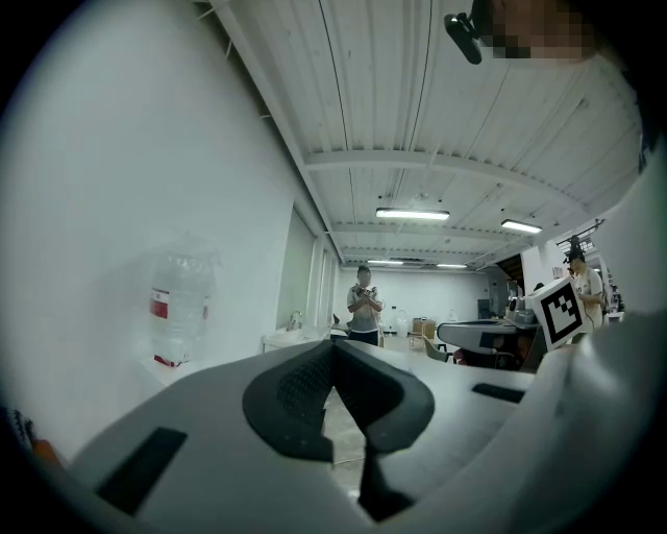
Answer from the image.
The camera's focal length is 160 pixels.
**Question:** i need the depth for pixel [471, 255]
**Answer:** ~4.417 m

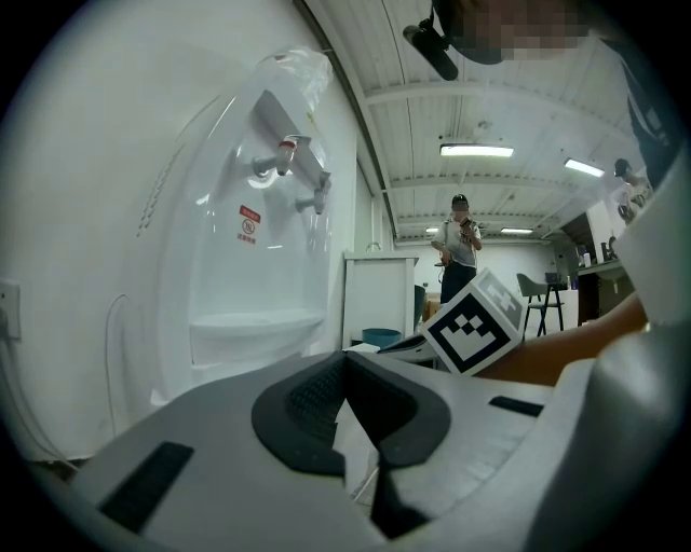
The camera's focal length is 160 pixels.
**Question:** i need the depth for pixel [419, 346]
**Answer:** ~0.183 m

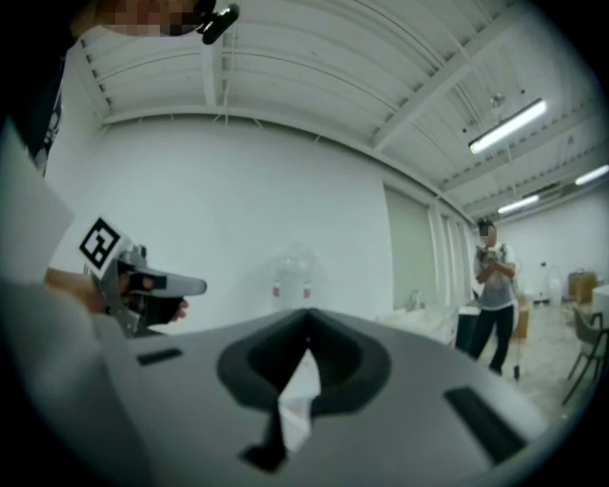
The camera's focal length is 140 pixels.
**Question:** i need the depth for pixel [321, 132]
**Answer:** ~1.388 m

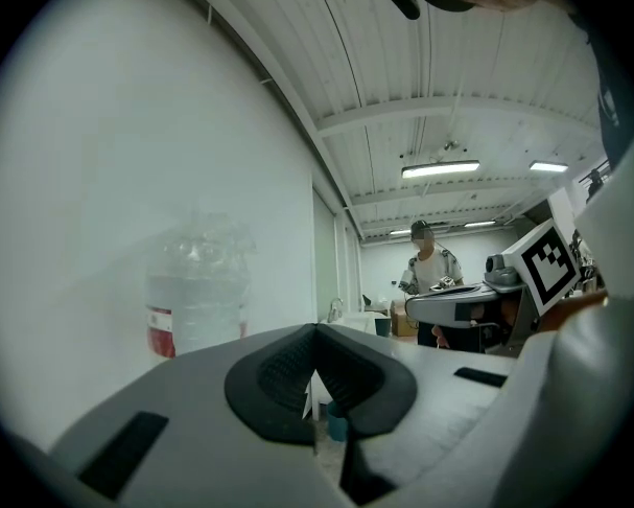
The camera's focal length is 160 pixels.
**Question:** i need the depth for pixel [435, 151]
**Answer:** ~1.737 m

